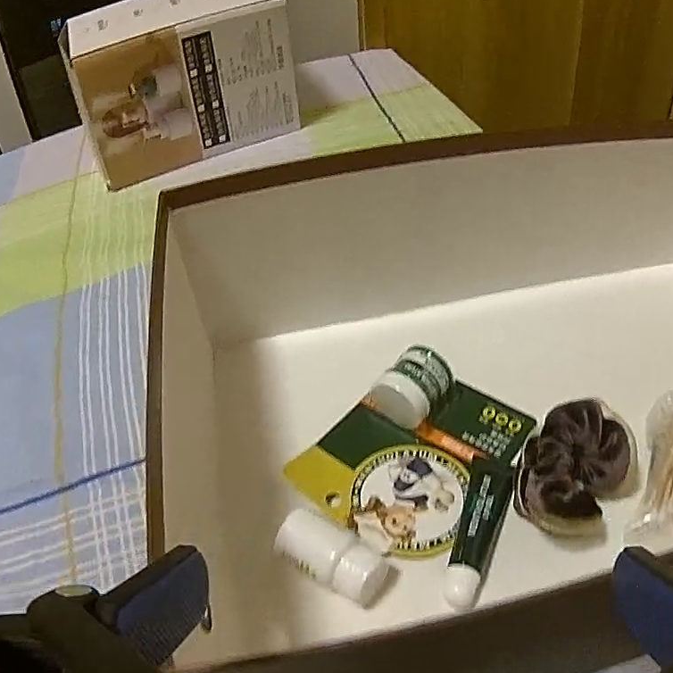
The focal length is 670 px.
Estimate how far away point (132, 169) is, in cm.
52.4
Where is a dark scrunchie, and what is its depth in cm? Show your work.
Location: (574, 467)
Edge pixels: (534, 526), (619, 416)
Size in pixels = √((619 - 534)² + (526 - 416)²) = 139 px
Actual size ≈ 6.7 cm
Depth = focal length × actual size / size in pixels = 670 × 6.7 / 139 = 32.3 cm
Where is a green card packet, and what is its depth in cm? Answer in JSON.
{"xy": [418, 462], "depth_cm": 34.8}
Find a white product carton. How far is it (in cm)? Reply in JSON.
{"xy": [186, 78], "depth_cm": 48.9}
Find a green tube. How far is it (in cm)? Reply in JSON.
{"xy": [477, 529], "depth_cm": 31.5}
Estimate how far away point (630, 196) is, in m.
0.392
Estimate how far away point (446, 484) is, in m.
0.339
